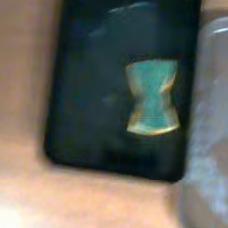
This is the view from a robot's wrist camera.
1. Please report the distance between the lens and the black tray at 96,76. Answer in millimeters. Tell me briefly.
445 mm or so.
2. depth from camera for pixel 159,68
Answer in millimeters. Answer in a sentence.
I'd estimate 409 mm.
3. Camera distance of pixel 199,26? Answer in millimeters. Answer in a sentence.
It's 435 mm away.
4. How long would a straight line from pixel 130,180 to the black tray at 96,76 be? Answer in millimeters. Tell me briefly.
Roughly 149 mm in a straight line.
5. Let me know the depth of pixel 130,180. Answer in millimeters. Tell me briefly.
433 mm.
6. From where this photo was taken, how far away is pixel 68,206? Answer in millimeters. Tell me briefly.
Around 437 mm.
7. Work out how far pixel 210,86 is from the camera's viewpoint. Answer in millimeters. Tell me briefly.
Maybe 434 mm.
